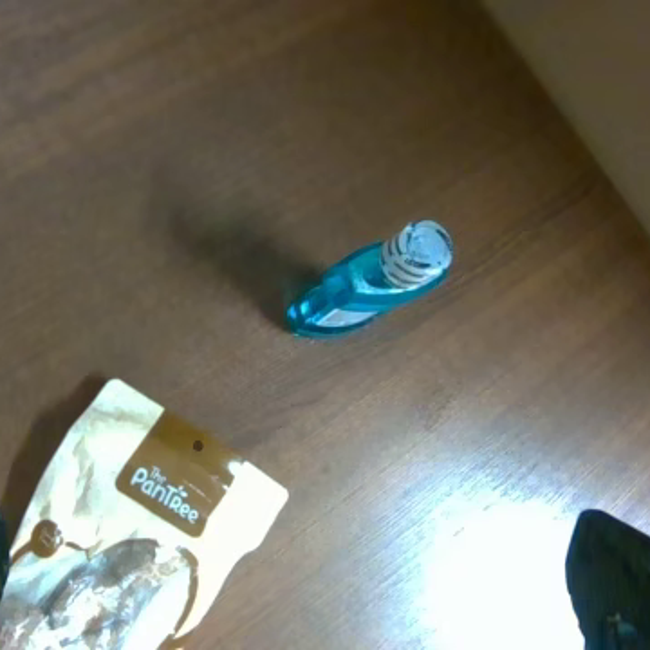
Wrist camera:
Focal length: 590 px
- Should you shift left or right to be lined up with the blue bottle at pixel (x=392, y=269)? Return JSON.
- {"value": "right"}
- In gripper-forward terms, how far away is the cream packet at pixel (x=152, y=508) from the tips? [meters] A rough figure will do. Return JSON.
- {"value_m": 0.23}
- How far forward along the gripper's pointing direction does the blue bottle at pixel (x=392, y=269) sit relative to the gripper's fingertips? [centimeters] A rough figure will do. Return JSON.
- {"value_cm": 24}
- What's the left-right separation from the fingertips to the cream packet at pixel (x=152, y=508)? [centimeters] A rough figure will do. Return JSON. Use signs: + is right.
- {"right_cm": -9}
